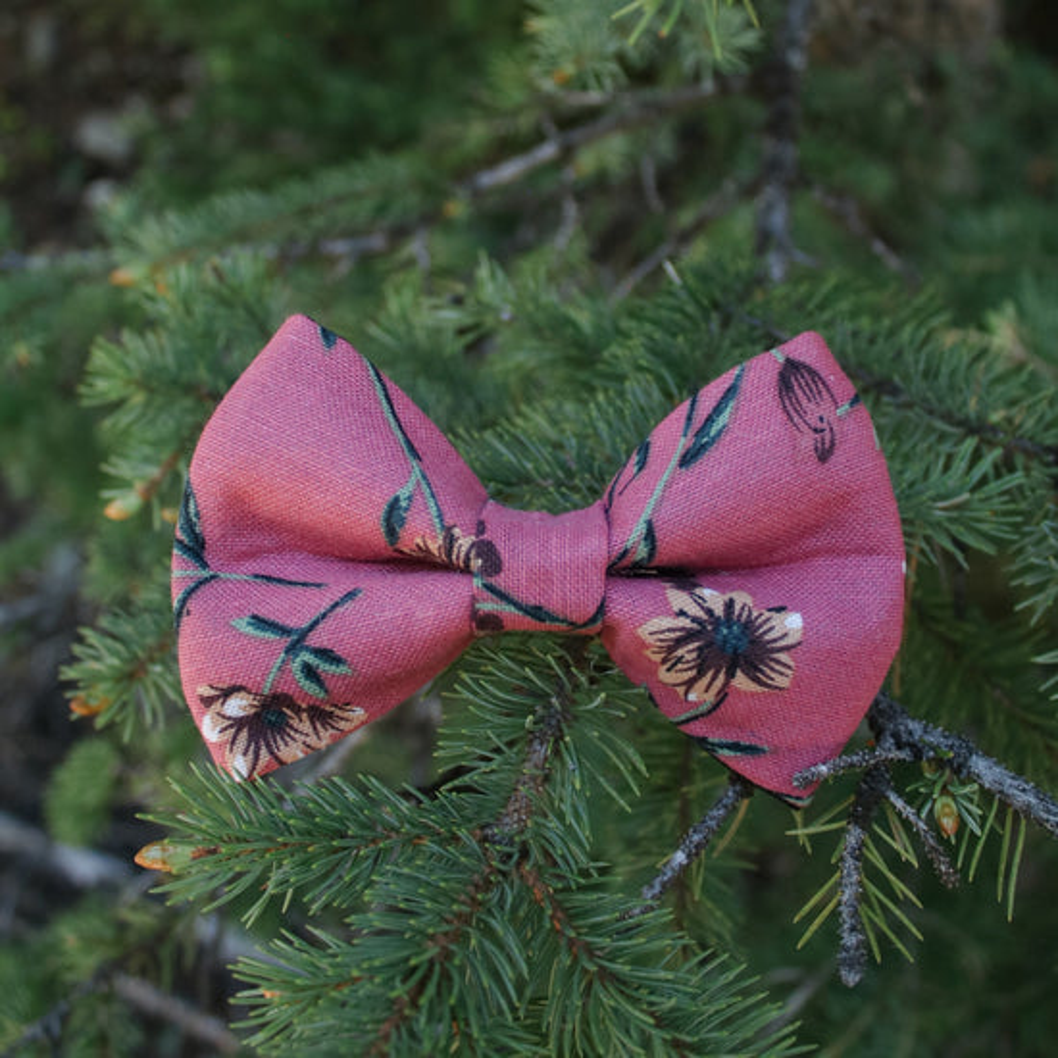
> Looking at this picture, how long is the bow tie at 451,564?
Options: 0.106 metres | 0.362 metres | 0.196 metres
0.106 metres
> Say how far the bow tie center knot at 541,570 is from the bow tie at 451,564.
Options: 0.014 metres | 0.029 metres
0.014 metres
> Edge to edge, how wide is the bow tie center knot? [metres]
0.020 metres
